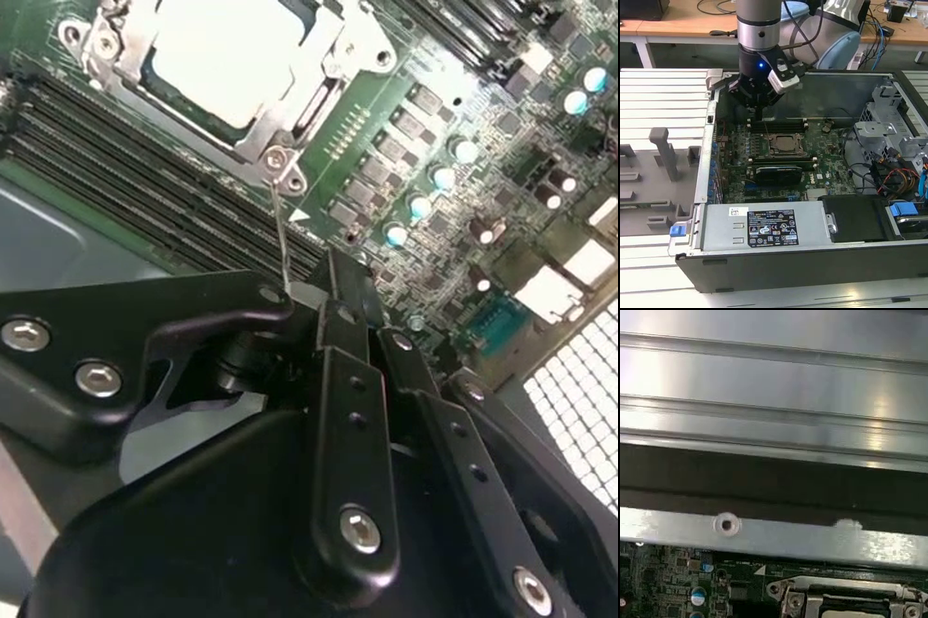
Range to point x=779, y=571? I need it in inches. No need to be exact. Number only.
9
Range to point x=790, y=392? I need it in inches. No need to be exact. Number only.
10
Range to point x=625, y=584? I need it in inches. No need to be exact. Number only.
8
Range to point x=839, y=516? I need it in inches. No need to be exact. Number only.
3
Range to point x=684, y=430? I need it in inches. No need to be exact. Number only.
9
